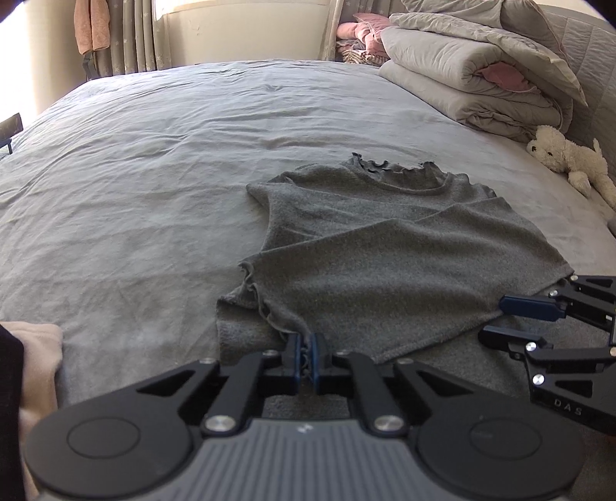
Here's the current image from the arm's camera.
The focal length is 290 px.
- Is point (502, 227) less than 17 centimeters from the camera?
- no
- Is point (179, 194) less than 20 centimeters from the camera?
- no
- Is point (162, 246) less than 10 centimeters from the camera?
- no
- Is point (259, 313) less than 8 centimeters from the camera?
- no
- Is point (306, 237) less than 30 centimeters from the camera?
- yes
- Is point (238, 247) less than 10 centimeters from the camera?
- no
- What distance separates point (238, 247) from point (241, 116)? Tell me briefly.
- About 34.8 centimeters.
